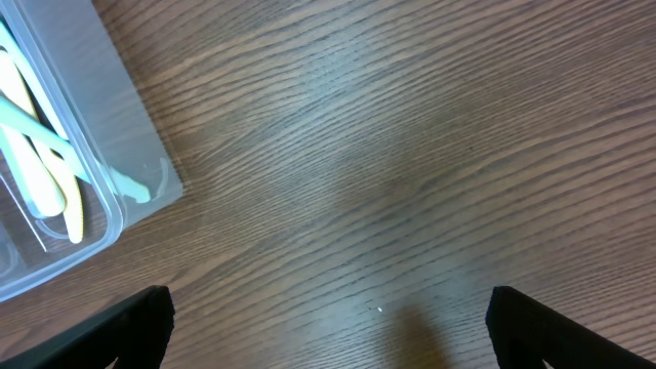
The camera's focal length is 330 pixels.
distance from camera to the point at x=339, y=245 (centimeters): 28.3
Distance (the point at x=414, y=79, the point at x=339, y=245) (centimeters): 14.6
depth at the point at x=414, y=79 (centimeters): 25.3
